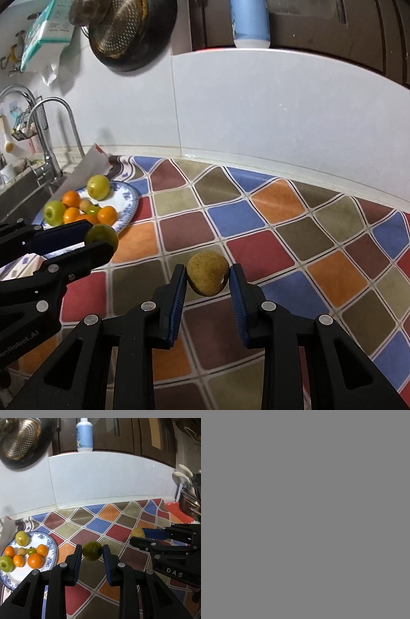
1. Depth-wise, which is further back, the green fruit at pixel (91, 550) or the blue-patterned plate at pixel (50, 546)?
The blue-patterned plate.
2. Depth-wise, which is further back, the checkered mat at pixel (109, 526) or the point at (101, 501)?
The point at (101, 501).
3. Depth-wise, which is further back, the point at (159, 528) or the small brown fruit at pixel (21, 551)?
The point at (159, 528).
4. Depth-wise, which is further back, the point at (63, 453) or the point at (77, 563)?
The point at (63, 453).
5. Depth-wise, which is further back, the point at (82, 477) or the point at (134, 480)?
The point at (134, 480).
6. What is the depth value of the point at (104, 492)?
0.367 m.
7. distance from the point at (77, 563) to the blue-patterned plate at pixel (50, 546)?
0.188 m.
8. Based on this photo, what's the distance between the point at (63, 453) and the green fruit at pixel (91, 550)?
0.315 m.
